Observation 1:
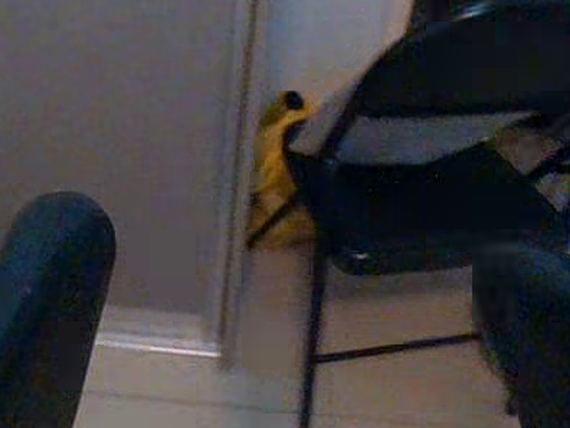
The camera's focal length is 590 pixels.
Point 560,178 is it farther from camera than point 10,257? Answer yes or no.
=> yes
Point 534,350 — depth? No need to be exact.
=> 9cm
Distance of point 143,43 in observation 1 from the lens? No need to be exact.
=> 71cm
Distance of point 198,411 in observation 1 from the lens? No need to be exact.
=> 95cm
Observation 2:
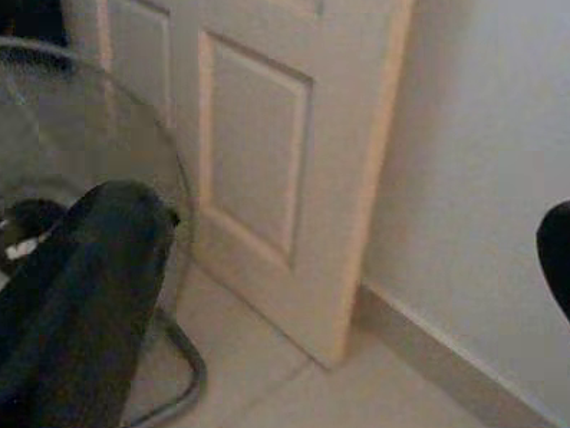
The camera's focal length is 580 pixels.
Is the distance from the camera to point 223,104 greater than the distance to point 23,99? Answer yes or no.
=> yes
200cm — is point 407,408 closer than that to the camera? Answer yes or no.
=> yes
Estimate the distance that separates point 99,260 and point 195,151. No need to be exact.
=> 89cm
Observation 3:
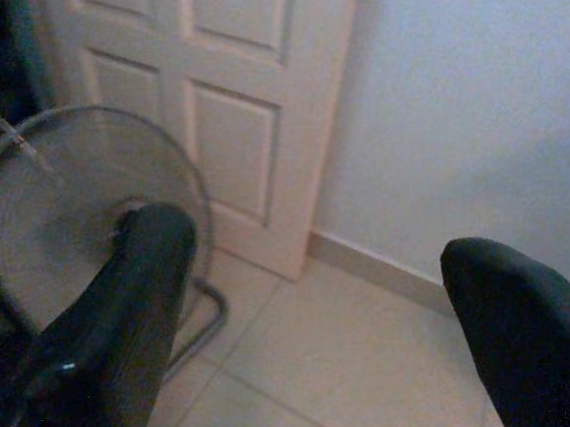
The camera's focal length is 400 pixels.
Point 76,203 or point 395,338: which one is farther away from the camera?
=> point 395,338
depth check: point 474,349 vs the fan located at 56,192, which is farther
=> the fan located at 56,192
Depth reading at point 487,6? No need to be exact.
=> 65cm
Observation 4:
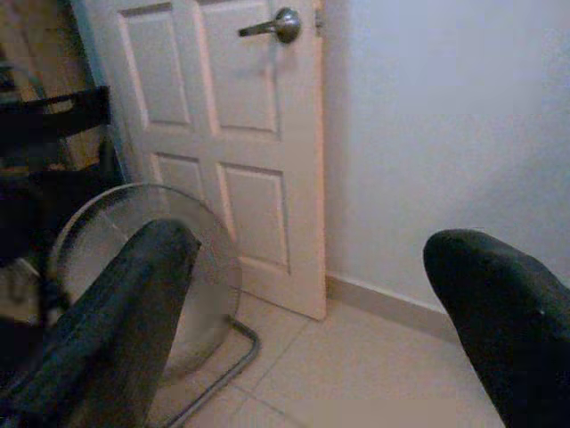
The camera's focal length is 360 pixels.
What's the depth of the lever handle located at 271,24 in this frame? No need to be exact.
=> 73cm
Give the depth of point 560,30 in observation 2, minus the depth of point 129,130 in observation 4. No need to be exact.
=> -59cm
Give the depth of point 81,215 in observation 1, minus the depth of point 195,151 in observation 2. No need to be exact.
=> -86cm
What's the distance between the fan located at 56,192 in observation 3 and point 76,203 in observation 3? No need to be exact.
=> 3cm
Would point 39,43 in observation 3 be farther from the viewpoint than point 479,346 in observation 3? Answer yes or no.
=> yes
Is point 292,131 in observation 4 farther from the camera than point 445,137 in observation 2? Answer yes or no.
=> yes
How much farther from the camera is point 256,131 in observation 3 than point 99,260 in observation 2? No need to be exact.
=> 75cm
